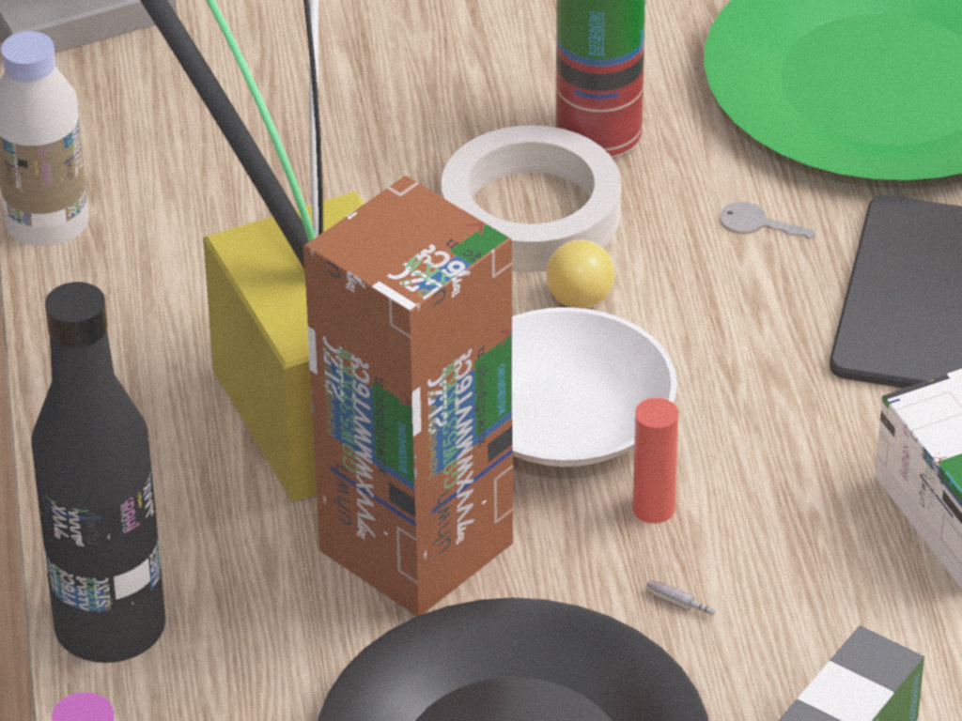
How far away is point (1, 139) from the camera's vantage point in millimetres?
2230

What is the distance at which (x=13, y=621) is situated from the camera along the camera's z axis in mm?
2949

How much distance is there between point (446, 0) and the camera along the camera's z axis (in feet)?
8.029

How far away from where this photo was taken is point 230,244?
2.116m

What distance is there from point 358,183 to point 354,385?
363 millimetres

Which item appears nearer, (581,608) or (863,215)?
(581,608)

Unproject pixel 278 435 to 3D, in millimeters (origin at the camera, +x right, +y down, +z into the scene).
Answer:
(-111, 41, 2098)

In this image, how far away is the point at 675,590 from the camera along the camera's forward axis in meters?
2.052

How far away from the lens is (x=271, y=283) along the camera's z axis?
209.2cm

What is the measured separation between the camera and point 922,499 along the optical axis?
207.5 centimetres

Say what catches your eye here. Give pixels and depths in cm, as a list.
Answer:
- ball (580,274): 220.3 cm
- bowl (581,384): 217.8 cm

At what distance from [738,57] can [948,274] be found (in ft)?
0.751

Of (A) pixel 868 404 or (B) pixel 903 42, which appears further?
(B) pixel 903 42

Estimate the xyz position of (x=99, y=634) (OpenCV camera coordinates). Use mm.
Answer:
(-201, 144, 2014)

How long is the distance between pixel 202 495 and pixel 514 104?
0.383 metres

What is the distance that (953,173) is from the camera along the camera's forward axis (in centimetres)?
229.1

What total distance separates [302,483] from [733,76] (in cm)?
43.7

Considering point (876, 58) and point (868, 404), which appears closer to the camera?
point (868, 404)
